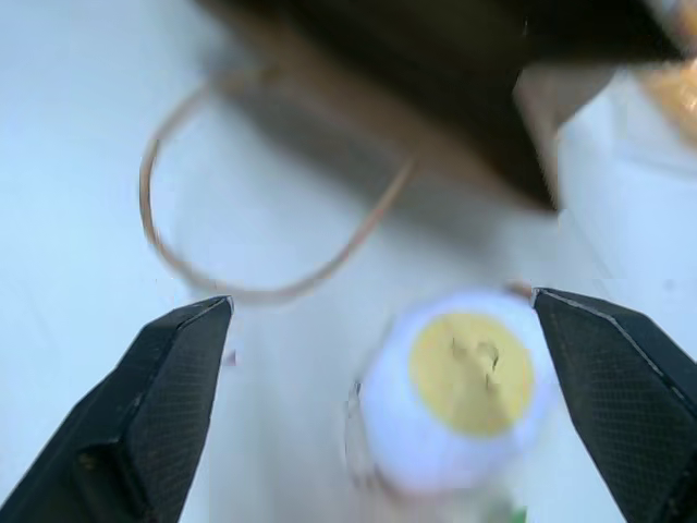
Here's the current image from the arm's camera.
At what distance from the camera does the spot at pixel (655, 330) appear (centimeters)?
Estimated at 7.1 centimeters.
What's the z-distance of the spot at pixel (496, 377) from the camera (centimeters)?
Roughly 15.3 centimeters.
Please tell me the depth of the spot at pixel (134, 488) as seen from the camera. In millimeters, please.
60 millimeters or so.
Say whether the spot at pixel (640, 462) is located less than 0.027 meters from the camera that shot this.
no
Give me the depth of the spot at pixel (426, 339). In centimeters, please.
Roughly 15.9 centimeters from the viewpoint.
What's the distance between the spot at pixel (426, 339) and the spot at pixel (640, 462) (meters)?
They're about 0.095 meters apart.
